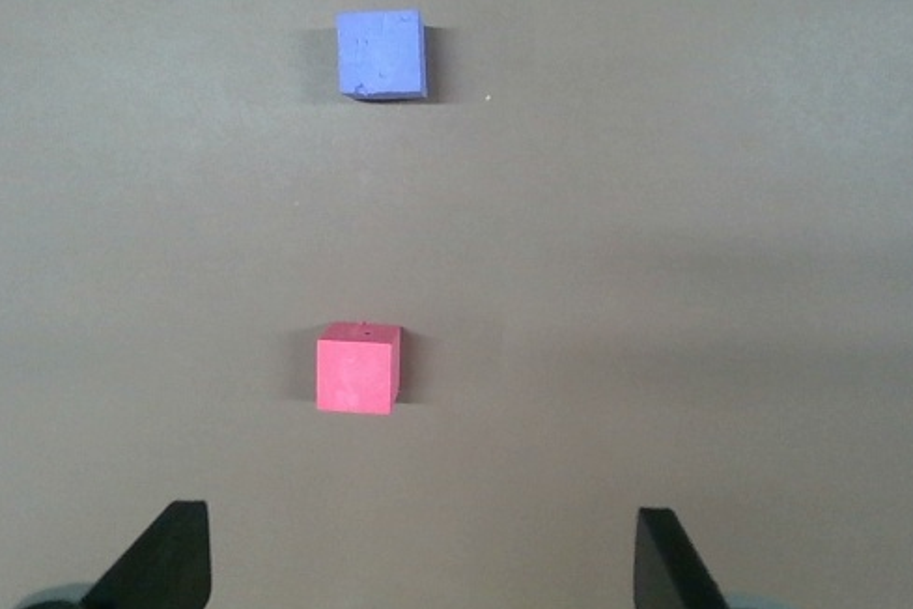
Query: sideways and vertical correction to aim the gripper at the block at 381,43?
Result: You'd go 5.5 cm to the left and 20.0 cm up.
Query: How far must the jaws travel forward to reach the level of the block at 381,43?
Result: About 39.0 cm along the axis.
